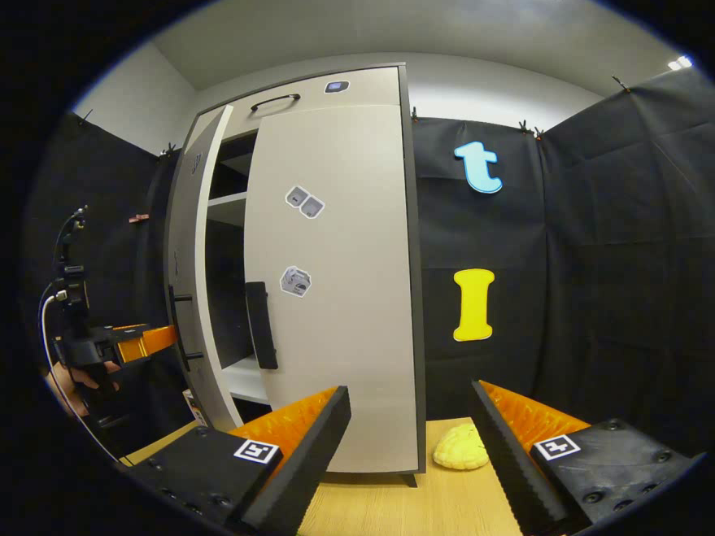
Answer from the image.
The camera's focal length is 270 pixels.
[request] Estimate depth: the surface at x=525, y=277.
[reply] Its depth is about 0.903 metres.
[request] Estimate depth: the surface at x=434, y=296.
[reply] Its depth is about 0.967 metres.
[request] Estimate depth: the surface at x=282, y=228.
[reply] Its depth is about 0.386 metres.
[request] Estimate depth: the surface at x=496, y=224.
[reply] Its depth is about 0.919 metres.
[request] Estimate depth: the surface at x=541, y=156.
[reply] Its depth is about 0.858 metres.
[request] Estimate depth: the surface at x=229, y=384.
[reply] Its depth is about 0.498 metres.
